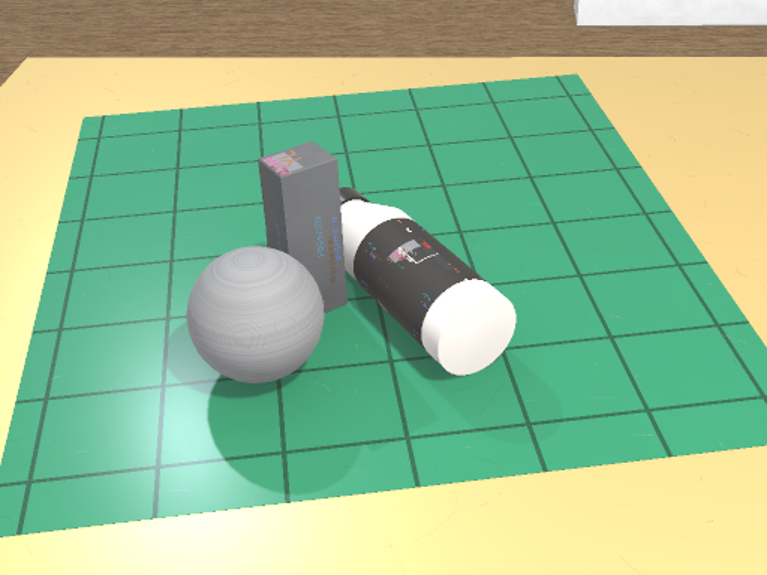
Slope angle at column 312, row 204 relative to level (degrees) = 90
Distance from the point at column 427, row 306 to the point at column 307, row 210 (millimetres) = 79
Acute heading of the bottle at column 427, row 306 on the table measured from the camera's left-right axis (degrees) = 60
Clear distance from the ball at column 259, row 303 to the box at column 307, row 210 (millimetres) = 5
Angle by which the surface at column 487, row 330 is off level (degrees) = 90
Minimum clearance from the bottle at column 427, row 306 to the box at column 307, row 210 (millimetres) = 4
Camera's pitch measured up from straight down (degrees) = 55
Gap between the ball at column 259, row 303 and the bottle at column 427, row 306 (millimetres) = 34
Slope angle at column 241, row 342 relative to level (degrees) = 76
